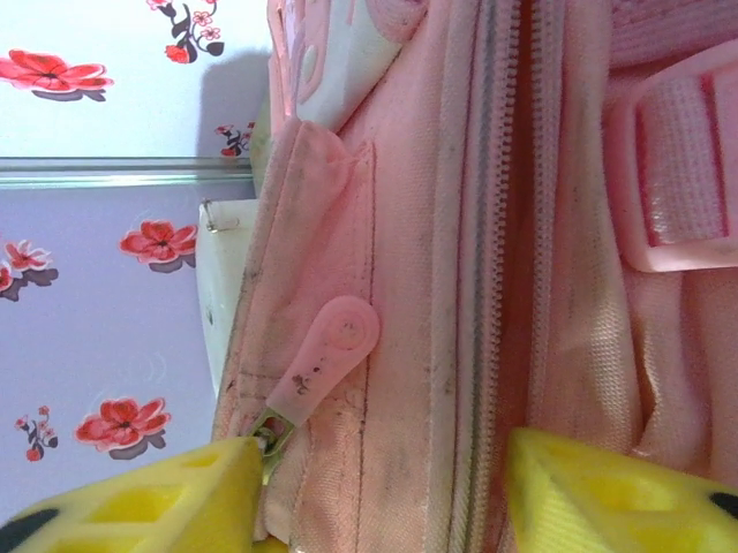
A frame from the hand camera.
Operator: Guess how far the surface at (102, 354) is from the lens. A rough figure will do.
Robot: roughly 0.64 metres
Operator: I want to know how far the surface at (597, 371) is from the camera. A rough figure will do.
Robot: roughly 0.09 metres
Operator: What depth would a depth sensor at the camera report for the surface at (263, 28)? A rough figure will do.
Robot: roughly 0.47 metres
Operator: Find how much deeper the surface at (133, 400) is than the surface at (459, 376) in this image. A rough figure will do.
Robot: roughly 0.57 metres
